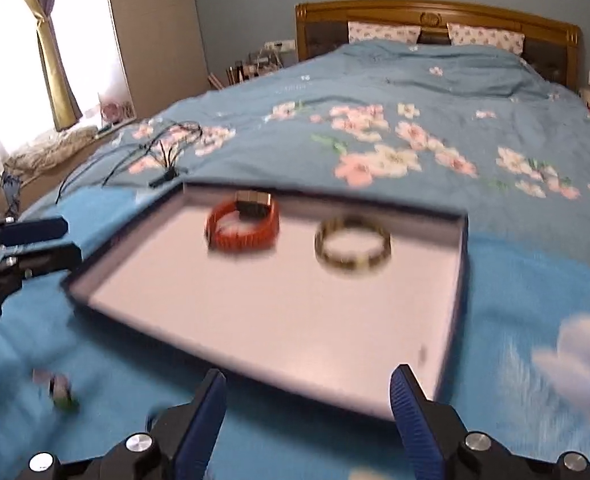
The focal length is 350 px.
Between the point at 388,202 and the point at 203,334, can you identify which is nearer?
the point at 203,334

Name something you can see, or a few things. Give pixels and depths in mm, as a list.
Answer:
- bright blue blanket (562, 282): 218 mm

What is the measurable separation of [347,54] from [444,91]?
823 millimetres

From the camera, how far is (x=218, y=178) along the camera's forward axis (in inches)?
23.09

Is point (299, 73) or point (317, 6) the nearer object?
point (299, 73)

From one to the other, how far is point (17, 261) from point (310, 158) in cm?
46.9

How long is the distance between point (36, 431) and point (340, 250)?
0.907 ft

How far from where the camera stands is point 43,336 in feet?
0.808

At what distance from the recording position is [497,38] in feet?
4.655

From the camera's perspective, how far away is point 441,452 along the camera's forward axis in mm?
63

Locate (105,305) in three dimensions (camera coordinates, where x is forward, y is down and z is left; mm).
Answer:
(269, 52, 165)

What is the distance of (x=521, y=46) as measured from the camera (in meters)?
1.398

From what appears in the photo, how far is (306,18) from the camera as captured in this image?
2053 millimetres

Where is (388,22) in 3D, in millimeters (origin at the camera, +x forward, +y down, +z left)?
(1797, -1351, -544)

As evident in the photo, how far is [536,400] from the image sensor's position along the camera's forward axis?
5.96 inches

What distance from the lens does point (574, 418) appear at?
0.442ft

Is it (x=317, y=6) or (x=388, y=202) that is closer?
(x=388, y=202)

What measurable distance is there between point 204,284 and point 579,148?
0.990 metres
